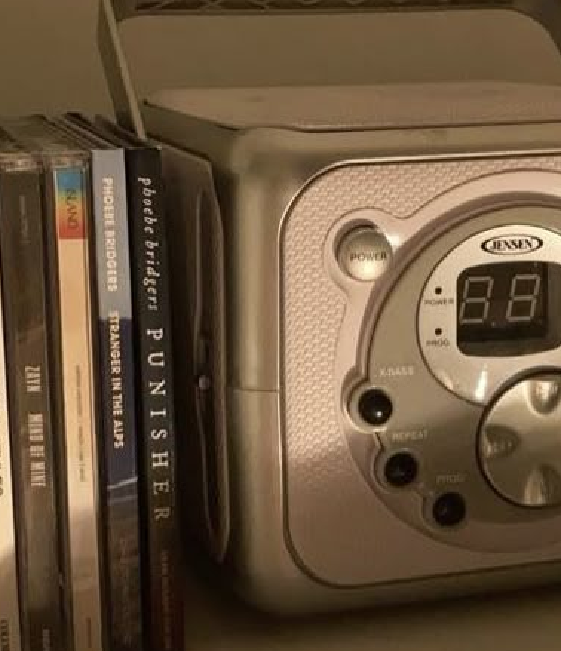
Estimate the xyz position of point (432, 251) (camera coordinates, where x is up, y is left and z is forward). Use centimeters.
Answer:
(2, -5, 50)

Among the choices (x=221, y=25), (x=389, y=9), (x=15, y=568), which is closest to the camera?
(x=15, y=568)

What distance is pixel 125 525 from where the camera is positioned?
1.61 feet

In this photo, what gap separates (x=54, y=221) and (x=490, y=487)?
172mm

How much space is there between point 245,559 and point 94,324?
0.10m

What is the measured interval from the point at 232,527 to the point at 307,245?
100mm

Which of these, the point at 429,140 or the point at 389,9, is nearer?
the point at 429,140

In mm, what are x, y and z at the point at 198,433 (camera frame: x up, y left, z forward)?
(-38, 29, 531)

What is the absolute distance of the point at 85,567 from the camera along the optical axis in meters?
0.49

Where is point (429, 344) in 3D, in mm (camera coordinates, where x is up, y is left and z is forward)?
(-6, -50, 509)

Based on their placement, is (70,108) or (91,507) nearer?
(91,507)

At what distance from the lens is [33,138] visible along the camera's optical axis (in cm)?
51

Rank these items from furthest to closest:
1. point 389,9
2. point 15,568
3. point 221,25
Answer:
point 221,25
point 389,9
point 15,568

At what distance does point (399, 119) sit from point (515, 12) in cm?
28

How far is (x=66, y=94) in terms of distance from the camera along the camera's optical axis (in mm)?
808

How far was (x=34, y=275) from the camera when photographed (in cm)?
47

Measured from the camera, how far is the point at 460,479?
515 mm

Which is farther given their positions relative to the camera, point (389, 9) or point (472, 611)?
point (389, 9)

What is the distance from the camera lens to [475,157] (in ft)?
1.66

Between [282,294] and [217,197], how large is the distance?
4 centimetres

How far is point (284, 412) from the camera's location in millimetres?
495

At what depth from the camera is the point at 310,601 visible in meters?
0.51

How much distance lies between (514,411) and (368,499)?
2.3 inches
